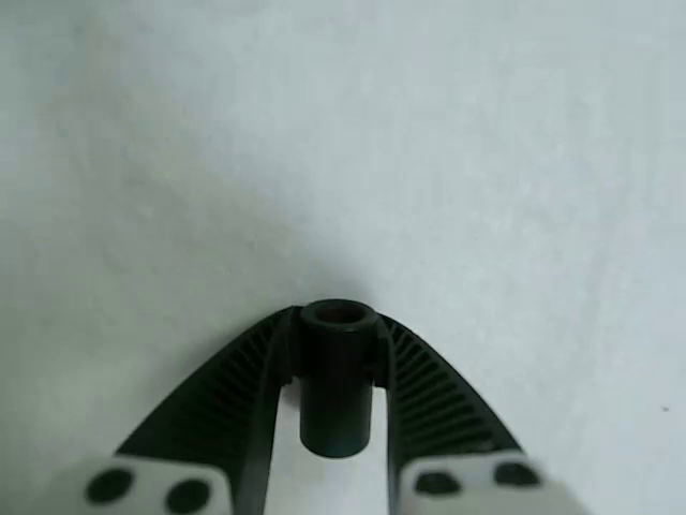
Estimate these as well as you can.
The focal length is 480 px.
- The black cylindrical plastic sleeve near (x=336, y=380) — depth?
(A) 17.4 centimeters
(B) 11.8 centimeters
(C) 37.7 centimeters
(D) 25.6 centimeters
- (B) 11.8 centimeters
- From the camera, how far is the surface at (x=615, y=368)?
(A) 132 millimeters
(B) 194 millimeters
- (A) 132 millimeters
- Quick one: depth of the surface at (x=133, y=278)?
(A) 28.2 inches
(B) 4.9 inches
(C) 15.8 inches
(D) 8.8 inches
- (B) 4.9 inches
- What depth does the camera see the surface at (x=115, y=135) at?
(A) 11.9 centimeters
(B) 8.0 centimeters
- (A) 11.9 centimeters
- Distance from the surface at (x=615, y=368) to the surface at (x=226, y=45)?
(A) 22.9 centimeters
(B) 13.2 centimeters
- (B) 13.2 centimeters
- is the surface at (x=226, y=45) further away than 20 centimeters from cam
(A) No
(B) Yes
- (A) No
